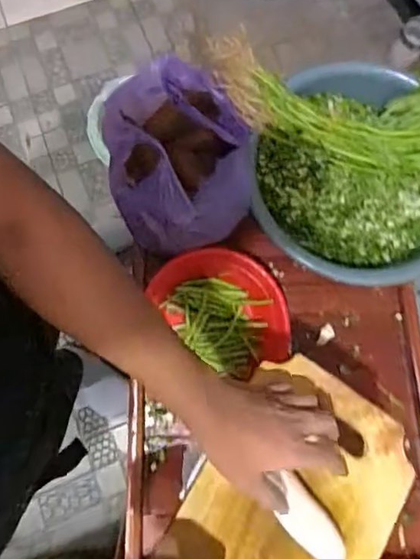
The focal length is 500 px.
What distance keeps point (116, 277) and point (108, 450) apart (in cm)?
102.9

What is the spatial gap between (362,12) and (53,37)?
99.2 cm

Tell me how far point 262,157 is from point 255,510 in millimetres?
415

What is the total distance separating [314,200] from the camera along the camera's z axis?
739 mm

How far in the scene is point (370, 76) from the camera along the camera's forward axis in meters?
0.677

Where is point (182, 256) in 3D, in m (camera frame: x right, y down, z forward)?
(-0.042, -0.044, 0.745)

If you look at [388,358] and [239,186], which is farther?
[388,358]

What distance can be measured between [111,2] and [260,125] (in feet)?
3.559

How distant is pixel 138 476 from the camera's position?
77.4cm

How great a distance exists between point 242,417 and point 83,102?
1.183 metres

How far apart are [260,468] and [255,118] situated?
1.365 feet

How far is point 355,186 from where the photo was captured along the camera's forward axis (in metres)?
0.741

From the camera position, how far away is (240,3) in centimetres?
145.6

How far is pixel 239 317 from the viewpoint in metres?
0.782

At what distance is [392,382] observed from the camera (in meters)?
0.823

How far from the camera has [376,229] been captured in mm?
728

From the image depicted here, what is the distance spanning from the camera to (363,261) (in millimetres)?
726

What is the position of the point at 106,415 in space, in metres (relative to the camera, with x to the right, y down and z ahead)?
(-0.258, 0.298, 1.352)

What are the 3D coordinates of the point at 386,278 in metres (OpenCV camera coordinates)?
(0.219, -0.014, 0.674)
